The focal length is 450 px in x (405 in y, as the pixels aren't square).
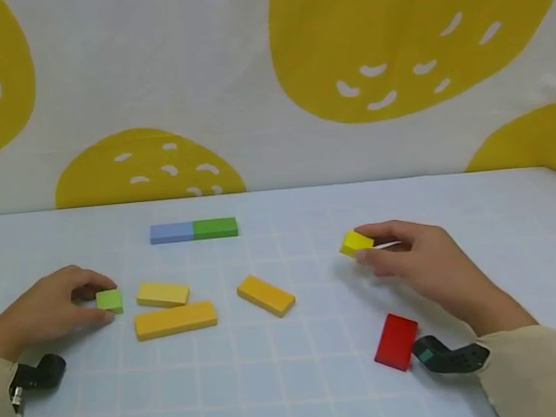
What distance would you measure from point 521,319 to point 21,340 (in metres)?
0.45

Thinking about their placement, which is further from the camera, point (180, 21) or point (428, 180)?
point (428, 180)

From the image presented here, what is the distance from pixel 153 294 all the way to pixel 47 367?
147 mm

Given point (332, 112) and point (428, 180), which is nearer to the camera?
point (332, 112)

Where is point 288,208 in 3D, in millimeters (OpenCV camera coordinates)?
(14, 1, 697)

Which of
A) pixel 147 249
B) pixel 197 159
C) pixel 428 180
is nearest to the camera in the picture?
pixel 147 249

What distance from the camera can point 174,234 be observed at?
62.7cm

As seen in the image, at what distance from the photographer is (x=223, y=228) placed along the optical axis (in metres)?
0.63

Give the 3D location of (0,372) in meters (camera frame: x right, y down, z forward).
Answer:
(-0.242, 0.164, 0.358)

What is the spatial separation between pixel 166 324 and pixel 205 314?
0.04 metres

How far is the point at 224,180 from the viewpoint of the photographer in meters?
0.70

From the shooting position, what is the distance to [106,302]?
1.660 feet

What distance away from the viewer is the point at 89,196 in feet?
2.19

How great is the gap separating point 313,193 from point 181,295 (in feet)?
0.98

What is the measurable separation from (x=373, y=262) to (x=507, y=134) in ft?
1.13

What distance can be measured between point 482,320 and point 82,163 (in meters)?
0.52

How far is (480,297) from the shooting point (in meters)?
0.46

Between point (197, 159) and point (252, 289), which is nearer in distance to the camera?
point (252, 289)

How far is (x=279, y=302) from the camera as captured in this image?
534 mm

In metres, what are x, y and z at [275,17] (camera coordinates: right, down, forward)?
(-0.004, -0.248, 0.551)

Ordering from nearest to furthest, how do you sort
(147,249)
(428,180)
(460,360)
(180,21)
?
(460,360), (180,21), (147,249), (428,180)

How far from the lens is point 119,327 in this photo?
1.613 ft

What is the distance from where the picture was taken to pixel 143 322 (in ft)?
1.61
